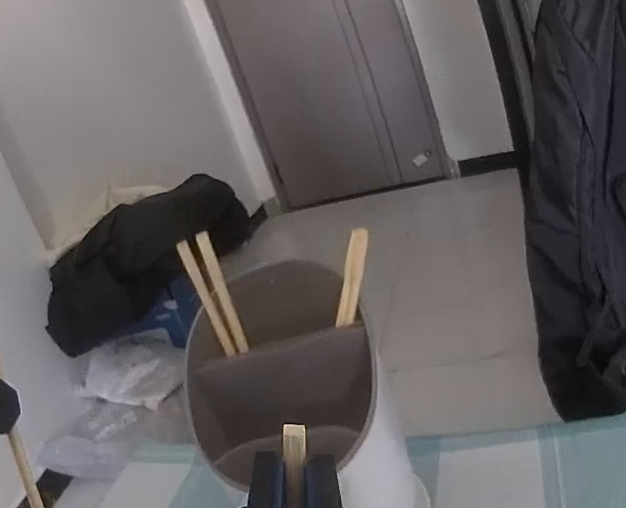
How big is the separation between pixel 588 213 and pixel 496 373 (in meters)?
0.79

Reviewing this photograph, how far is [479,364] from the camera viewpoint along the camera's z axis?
112.5cm

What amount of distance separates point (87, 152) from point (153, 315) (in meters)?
0.60

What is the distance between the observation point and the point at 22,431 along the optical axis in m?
1.07

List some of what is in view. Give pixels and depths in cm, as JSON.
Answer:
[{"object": "holder", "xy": [390, 476], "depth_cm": 27.2}]

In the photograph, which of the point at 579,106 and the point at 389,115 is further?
the point at 389,115

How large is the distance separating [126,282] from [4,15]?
2.961 feet

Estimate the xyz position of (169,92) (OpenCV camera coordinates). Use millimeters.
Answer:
(-566, -662, 2050)

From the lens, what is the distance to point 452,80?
88.69 inches

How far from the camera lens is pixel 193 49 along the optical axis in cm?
231.0

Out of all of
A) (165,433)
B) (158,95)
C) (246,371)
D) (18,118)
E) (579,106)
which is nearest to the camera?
(246,371)

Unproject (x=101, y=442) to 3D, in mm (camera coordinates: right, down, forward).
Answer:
(-467, 404, 1064)

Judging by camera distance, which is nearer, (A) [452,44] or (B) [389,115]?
(A) [452,44]

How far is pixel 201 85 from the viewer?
7.616 ft

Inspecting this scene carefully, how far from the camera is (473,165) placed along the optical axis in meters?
2.39

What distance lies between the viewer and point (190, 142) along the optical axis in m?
2.15

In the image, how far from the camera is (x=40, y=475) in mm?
1073

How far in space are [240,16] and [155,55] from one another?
549mm
